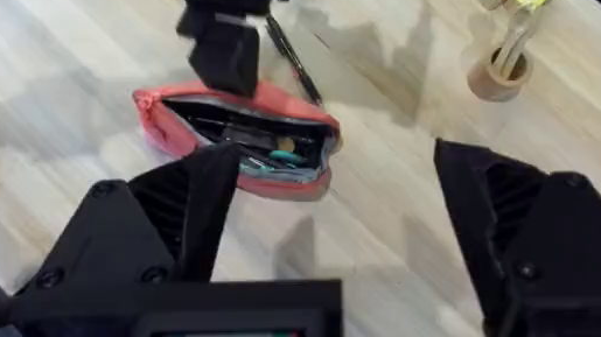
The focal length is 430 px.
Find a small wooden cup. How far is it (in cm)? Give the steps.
Pixel: (495, 88)
Edges: (481, 60), (520, 89)
Span in the image = sqrt((520 - 481)^2 + (89 - 60)^2) = 49 px
Real span: about 5.7 cm
Depth = focal length * real span / span in the image = 430 * 5.7 / 49 = 50.0 cm
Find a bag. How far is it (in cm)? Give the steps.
Pixel: (194, 116)
Edges: (155, 88), (329, 170)
Span in the image = sqrt((329 - 155)^2 + (170 - 88)^2) = 192 px
Real span: about 20.1 cm
Depth = focal length * real span / span in the image = 430 * 20.1 / 192 = 45.0 cm
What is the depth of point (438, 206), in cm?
51.0
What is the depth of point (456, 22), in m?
0.574
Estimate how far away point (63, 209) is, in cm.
48.1
